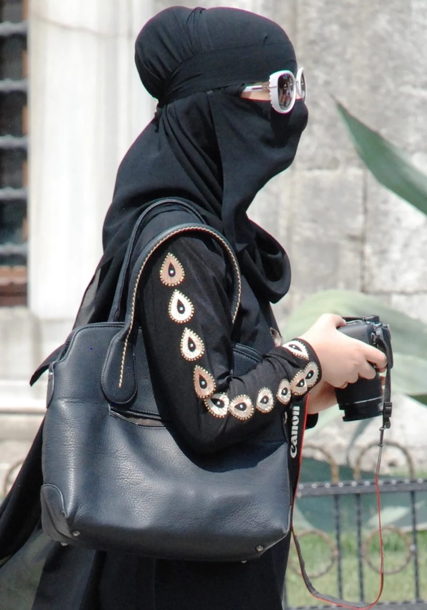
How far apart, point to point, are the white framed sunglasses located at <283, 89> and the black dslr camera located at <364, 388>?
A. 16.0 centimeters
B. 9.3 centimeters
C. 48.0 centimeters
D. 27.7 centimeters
C
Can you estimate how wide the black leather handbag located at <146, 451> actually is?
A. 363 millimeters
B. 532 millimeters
A
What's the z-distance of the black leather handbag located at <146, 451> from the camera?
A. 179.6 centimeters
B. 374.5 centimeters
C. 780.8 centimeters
A
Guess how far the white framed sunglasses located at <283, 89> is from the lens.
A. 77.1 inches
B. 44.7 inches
A
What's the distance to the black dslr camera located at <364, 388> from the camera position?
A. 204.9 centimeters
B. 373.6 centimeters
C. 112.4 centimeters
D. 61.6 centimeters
A
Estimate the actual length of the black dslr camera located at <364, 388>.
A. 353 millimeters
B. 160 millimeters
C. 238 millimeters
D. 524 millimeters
B
